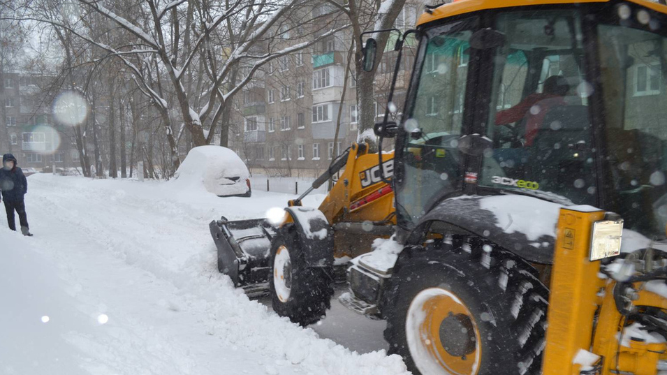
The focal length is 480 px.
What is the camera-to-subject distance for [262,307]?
4.67m

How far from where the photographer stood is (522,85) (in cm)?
284

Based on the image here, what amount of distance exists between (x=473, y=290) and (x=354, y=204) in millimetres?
2161

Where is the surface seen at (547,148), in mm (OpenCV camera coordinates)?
(1204, -220, 2705)

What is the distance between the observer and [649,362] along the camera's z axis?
209 centimetres

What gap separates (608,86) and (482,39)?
0.73m

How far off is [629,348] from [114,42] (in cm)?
1953

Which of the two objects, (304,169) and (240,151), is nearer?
(304,169)

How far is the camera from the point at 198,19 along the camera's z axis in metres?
16.9

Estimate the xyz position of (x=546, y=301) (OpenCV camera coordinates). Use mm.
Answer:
(1082, 578, 2447)

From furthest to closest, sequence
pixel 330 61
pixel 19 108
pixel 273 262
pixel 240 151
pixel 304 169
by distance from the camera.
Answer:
1. pixel 19 108
2. pixel 240 151
3. pixel 304 169
4. pixel 330 61
5. pixel 273 262

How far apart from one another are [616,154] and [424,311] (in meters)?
1.38

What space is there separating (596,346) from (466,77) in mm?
1691

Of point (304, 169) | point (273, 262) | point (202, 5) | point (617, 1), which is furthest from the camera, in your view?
point (304, 169)

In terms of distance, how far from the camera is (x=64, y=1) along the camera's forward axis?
45.9 ft

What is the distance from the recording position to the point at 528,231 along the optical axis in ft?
7.98

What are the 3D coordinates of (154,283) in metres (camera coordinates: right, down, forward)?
(-2.12, 1.14, 5.67)

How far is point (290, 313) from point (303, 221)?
0.83 m

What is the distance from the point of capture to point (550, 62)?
2715 mm

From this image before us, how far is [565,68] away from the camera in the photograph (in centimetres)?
265

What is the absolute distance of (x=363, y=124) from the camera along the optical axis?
1006 centimetres

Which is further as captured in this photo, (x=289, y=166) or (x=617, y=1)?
(x=289, y=166)

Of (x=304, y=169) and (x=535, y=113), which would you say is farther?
(x=304, y=169)
